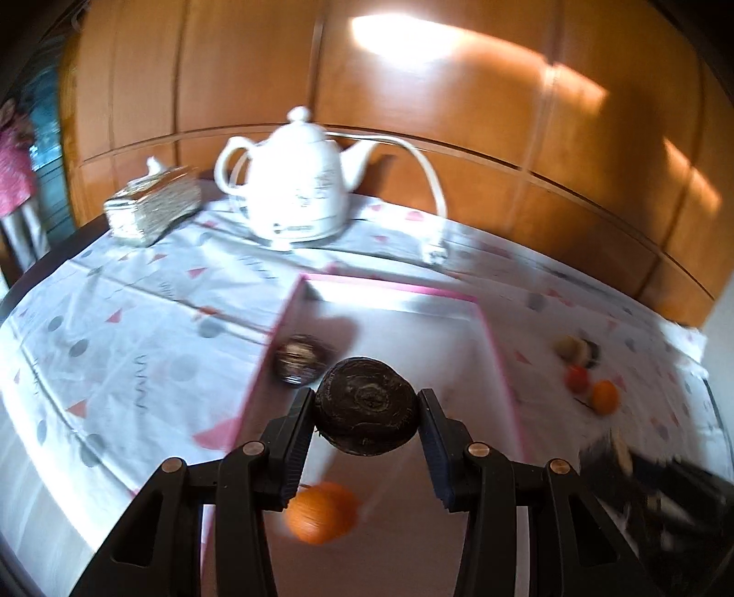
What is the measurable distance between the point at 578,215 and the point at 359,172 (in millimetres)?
402

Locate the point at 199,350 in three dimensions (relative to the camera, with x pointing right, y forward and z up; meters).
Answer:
(-0.150, 0.226, -0.028)

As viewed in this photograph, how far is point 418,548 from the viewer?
0.127 metres

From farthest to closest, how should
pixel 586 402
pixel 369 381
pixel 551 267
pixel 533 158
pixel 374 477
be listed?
pixel 551 267
pixel 533 158
pixel 586 402
pixel 374 477
pixel 369 381

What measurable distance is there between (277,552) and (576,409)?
0.296 metres

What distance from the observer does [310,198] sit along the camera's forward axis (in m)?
0.335

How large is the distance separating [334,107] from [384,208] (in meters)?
0.211

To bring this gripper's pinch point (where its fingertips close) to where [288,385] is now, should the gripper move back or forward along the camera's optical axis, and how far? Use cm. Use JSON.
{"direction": "forward", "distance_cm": 7.6}

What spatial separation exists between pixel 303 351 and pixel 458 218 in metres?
0.396

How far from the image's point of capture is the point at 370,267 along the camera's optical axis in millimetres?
330

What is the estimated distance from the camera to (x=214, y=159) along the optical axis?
0.495 meters

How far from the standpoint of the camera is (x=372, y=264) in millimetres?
334

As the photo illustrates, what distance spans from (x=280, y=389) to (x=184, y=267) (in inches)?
9.70

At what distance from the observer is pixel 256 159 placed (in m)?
0.318

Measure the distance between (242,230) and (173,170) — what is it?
214 millimetres

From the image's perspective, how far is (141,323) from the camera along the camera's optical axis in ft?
0.777

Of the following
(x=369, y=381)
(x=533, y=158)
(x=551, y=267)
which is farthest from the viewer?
(x=551, y=267)

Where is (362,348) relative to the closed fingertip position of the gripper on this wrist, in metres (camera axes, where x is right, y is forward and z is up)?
(-0.002, 0.117, 0.010)

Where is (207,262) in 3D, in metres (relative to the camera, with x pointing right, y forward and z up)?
(-0.210, 0.331, 0.077)

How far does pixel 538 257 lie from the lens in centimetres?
43.8

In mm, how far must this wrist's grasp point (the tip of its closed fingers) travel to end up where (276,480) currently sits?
67

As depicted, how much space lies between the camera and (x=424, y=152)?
407 mm

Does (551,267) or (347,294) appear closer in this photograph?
(347,294)

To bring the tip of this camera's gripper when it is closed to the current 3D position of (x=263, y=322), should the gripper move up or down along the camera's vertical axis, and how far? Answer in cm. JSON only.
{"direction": "up", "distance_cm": 3.2}

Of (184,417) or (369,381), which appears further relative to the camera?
(184,417)

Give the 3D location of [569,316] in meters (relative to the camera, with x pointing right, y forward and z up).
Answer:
(0.296, 0.329, 0.005)

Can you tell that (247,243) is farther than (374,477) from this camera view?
Yes
